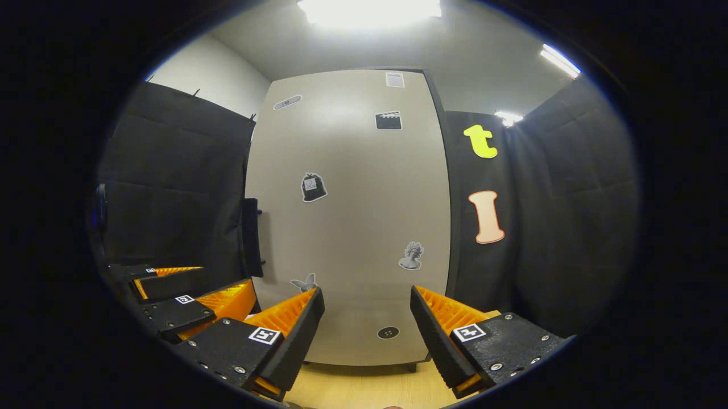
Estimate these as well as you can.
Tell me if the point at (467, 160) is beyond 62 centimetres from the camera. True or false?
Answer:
true
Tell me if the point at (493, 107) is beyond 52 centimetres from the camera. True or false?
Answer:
true
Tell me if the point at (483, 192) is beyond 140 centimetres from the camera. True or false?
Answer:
false
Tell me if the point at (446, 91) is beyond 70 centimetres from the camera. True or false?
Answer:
true
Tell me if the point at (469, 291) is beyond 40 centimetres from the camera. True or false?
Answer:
true
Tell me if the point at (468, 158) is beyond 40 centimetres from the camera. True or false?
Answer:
true
